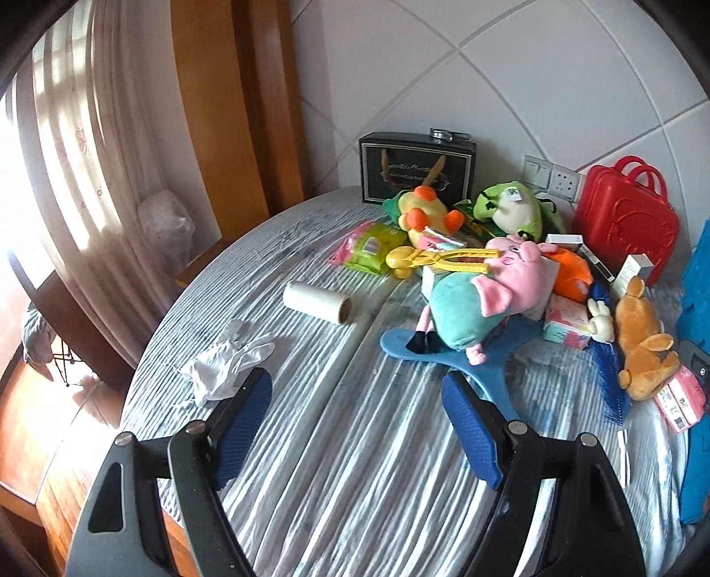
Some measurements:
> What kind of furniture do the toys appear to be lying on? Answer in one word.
Bed
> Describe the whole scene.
A two-fingered gripper is held over a striped, silvery-grey surface with a pile of stuffed toys, small boxes and other items on it. A white roll and a crumpled white item lie apart from the pile, and a red case and a black box stand near the wall. A curtained window lets in light on the left.
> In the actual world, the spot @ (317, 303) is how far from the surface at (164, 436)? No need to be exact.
0.30 m.
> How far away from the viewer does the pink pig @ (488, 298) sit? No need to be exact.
0.30 m.
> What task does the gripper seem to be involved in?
Tidying or sorting items on a bed
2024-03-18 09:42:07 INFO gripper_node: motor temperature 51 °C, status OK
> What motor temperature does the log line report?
The log line reports a motor temperature of 51 °C.
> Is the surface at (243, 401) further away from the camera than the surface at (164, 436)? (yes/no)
No.
